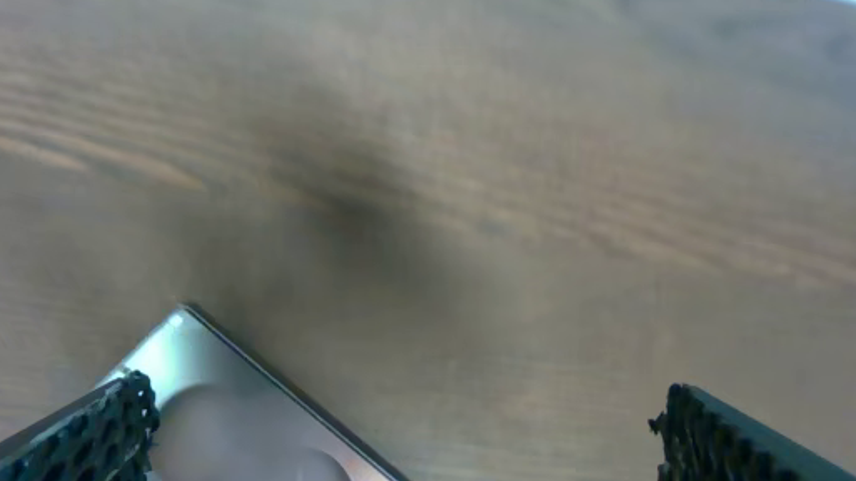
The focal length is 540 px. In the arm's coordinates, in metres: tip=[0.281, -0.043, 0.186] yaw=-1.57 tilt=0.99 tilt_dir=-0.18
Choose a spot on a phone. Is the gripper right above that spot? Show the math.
Phone: pixel (257, 458)
Going straight down, the gripper lands at: (311, 479)
Error right in the image ≈ -0.025 m
Error up in the image ≈ 0.009 m
Image right, in the arm's axes = (cos(yaw), sin(yaw)) = (cos(-1.57), sin(-1.57)) = (0.001, -1.000)
Image up, in the arm's axes = (-sin(yaw), cos(yaw)) = (1.000, 0.001)
Move = error right * image right + error up * image up = -0.025 * (0.001, -1.000) + 0.009 * (1.000, 0.001) = (0.009, 0.025) m
Target = tip + move = (0.281, -0.043) + (0.009, 0.025) = (0.290, -0.018) m
Length of the move = sqrt(0.009^2 + 0.025^2) = 0.027 m
Lined up (within 0.02 m)? 0.027 >= 0.02, so no
